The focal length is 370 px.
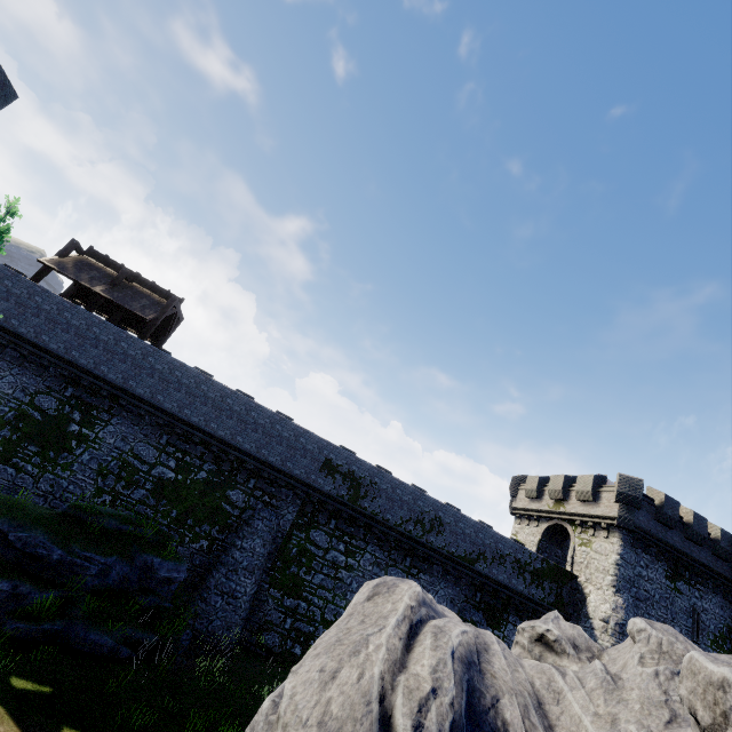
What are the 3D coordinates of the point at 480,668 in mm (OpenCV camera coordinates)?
(747, 1966, 2379)

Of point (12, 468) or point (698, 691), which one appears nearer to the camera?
point (698, 691)

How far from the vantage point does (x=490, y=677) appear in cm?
233

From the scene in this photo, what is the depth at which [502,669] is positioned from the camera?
246cm

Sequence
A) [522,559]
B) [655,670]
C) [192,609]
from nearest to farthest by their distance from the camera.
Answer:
[655,670] → [192,609] → [522,559]

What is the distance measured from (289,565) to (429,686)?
1964cm

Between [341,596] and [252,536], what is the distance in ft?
19.3

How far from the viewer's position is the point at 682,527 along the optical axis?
2381cm

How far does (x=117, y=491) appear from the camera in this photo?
57.6ft

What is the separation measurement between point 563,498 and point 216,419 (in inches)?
981

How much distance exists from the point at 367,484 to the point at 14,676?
1492cm

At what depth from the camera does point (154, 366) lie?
19.2 meters

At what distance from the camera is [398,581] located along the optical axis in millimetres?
2949

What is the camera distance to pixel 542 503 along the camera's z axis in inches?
1142

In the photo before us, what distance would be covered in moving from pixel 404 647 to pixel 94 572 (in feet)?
47.7

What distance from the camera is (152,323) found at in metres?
20.6

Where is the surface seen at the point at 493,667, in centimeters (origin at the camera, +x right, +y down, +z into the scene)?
(85, 201, 245)

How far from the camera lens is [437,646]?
2.23 m

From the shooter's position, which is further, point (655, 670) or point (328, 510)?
point (328, 510)

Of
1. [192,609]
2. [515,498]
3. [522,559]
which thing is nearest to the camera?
[192,609]

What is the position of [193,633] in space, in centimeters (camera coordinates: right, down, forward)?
(-733, 1138, 1559)

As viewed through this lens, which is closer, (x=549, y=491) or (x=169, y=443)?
(x=169, y=443)

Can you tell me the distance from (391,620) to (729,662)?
5.53 feet
